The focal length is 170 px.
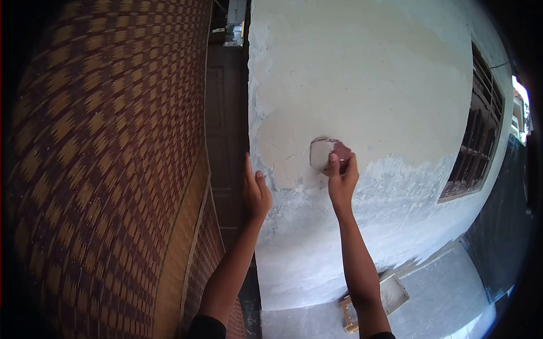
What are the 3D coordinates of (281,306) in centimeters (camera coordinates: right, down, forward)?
(8.3, 107.1, 110.3)

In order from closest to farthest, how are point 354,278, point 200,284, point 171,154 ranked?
1. point 171,154
2. point 354,278
3. point 200,284

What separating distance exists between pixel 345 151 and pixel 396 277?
1223 millimetres

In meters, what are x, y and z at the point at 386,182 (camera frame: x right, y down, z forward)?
(0.381, 0.030, 0.480)

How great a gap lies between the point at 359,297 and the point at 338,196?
0.826 feet

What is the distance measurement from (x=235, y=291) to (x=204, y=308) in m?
0.087

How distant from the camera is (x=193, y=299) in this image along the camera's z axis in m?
0.318

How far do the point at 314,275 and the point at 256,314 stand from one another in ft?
2.792

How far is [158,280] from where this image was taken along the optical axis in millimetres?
196

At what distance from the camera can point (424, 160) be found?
0.444 meters

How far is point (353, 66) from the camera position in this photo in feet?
0.974

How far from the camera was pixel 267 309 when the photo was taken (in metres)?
1.133

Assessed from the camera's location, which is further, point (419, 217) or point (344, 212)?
point (419, 217)

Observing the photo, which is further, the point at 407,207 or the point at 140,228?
the point at 407,207

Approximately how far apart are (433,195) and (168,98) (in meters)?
1.018

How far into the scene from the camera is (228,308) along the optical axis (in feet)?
0.935

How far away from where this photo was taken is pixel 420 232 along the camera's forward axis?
2.323ft

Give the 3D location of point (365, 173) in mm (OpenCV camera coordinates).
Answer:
(276, -1, 454)

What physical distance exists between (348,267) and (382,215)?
14.24 inches

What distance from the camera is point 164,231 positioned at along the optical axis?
24.1 cm

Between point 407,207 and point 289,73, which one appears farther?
point 407,207

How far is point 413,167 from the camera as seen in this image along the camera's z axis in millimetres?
459

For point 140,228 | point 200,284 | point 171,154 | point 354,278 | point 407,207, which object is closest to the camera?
point 140,228
